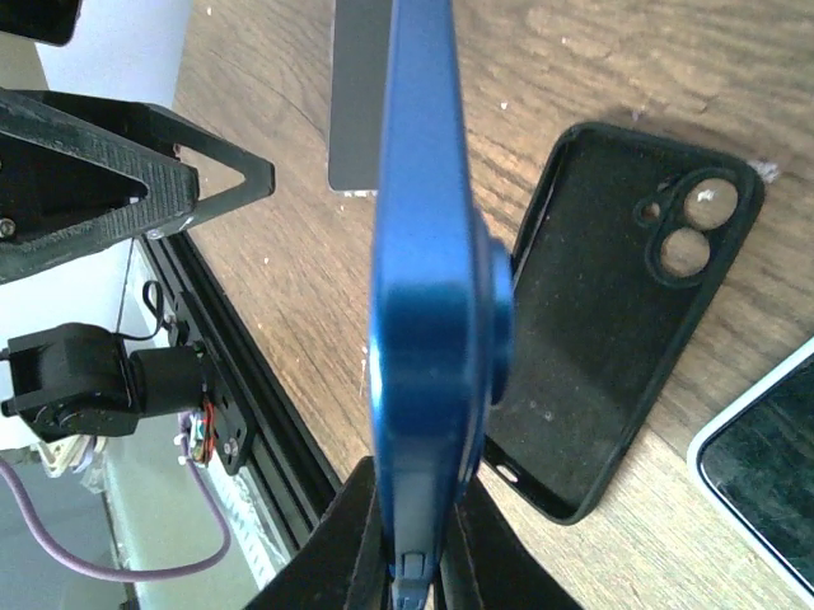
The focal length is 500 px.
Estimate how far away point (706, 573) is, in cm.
17.2
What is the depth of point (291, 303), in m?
0.371
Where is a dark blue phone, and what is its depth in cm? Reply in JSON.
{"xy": [426, 254], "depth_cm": 4.5}
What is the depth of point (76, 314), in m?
0.697
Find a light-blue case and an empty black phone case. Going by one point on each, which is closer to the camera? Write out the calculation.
Light-blue case: at (762, 469), depth ~ 14.8 cm
Empty black phone case: at (628, 305), depth ~ 18.3 cm
Comparison: 14.8 < 18.3
Closer to the camera: light-blue case
